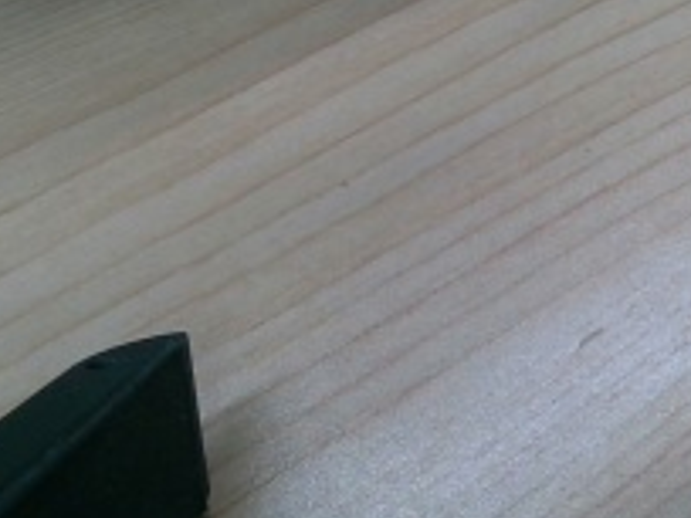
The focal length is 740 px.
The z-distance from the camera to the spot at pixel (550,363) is 11.1 cm.
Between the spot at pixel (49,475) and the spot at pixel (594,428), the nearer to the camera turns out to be the spot at pixel (49,475).
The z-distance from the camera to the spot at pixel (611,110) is 13.5 cm.
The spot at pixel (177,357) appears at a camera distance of 8.7 cm.
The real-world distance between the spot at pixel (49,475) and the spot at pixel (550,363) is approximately 7.2 cm.
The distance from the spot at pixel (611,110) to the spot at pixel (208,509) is 9.9 cm.
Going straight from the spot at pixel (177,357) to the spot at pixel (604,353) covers 6.4 cm.
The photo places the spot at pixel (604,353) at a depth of 11.0 cm.
